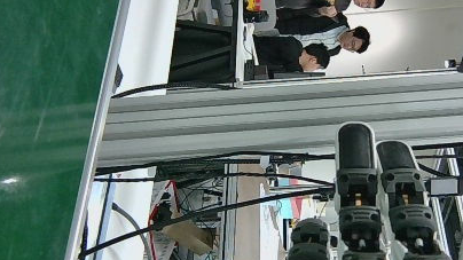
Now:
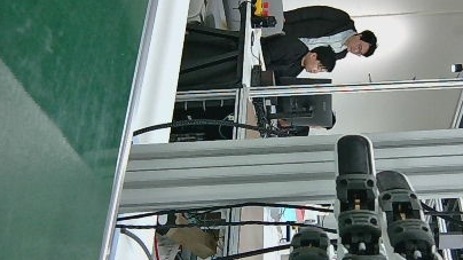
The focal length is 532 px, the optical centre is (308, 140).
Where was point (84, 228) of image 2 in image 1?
[69, 140]
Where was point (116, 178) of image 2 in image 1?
[102, 104]
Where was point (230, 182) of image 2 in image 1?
[222, 131]
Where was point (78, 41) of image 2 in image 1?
out of view
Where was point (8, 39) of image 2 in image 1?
out of view
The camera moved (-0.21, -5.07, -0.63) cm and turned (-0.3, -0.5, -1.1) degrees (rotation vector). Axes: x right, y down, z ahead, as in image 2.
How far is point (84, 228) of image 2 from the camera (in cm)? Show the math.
Match in image 1: (69, 140)
Lens distortion: small
Corrected for the turn = (69, 140) rotated by (0.3, 0.5, 1.1) degrees = (75, 133)
Parallax in y = 133 − 228 = -95 px
Pixels from centre = 133 − 140 = -7 px
Depth = (focal length × move down − pixels from centre × move ahead) / parallax = (532 × (-5.07) − (-7) × (-0.63)) / (-95) = (-2697.24 − 4.41) / (-95) = -2701.65 / (-95) = 28.4 cm
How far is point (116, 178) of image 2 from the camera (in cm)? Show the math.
Match in image 1: (102, 104)
Lens distortion: small
Corrected for the turn = (102, 104) rotated by (0.3, 0.5, 1.1) degrees = (108, 97)
Parallax in y = 97 − 178 = -81 px
Pixels from centre = 97 − 140 = -43 px
Depth = (focal length × move down − pixels from centre × move ahead) / parallax = (532 × (-5.07) − (-43) × (-0.63)) / (-81) = (-2697.24 − 27.09) / (-81) = -2724.33 / (-81) = 33.6 cm
